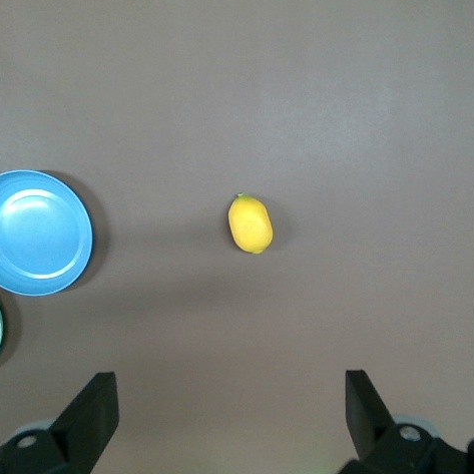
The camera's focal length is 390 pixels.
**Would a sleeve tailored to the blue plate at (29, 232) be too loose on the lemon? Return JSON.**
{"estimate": "yes"}

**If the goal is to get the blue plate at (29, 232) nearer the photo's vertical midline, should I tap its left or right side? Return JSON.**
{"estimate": "left"}

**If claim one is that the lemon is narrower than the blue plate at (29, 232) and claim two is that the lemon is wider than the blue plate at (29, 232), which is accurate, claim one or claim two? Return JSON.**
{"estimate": "claim one"}

